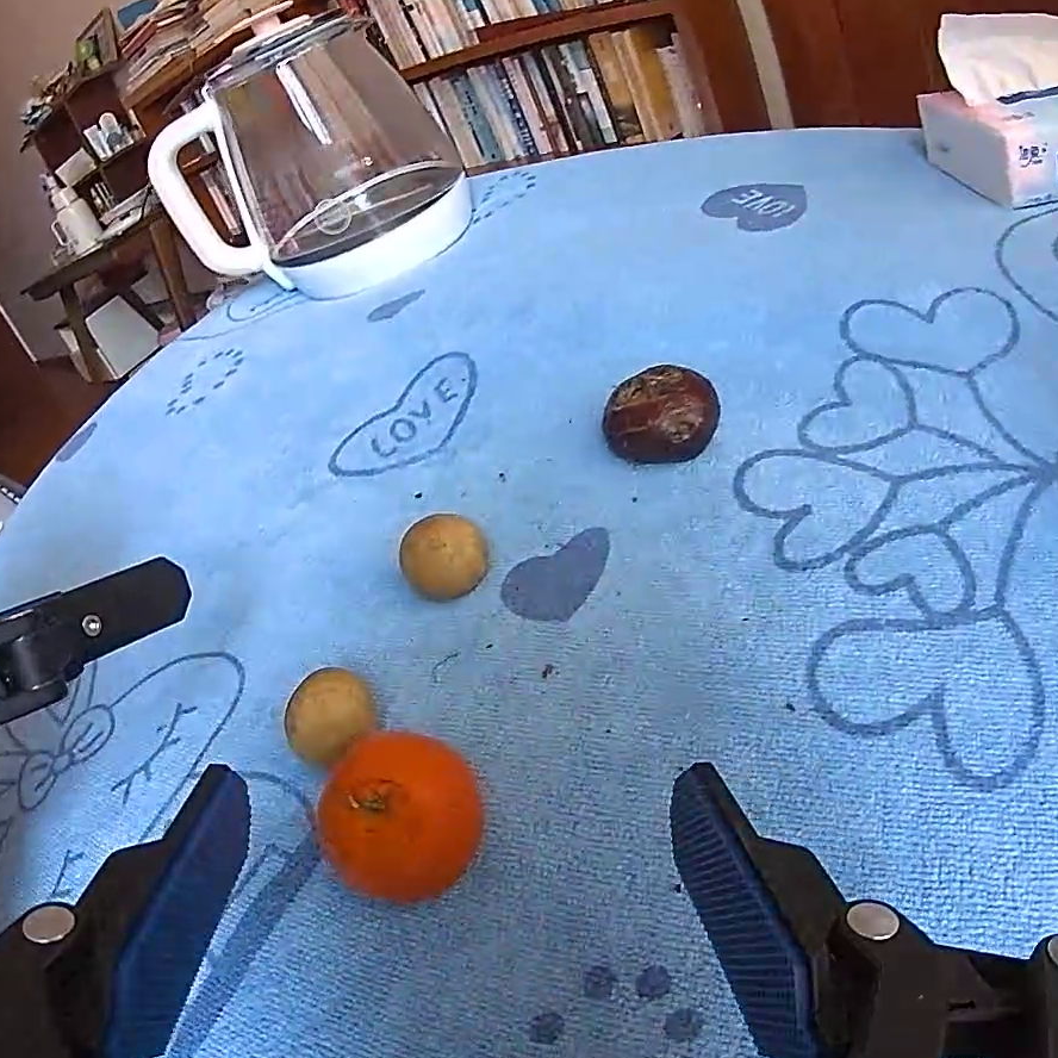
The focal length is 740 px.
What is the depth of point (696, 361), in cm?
26.4
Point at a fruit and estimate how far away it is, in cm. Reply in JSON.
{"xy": [398, 816], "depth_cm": 14.9}
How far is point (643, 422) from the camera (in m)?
0.226
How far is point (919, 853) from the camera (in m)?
0.123
